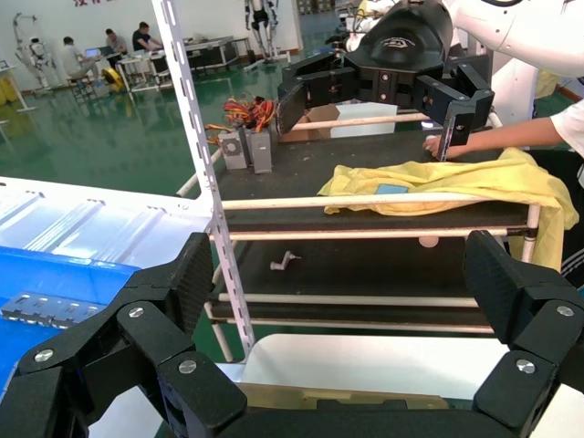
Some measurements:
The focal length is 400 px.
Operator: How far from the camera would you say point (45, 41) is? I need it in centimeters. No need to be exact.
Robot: About 616 centimeters.
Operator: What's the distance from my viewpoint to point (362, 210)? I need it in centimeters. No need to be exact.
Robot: About 118 centimeters.
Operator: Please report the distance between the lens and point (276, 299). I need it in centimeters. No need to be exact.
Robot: About 142 centimeters.
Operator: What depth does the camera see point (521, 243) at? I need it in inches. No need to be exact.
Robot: About 43 inches.
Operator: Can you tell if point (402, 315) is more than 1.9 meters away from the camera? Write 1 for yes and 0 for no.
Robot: 0
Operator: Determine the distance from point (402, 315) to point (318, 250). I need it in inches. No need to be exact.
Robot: About 19 inches.
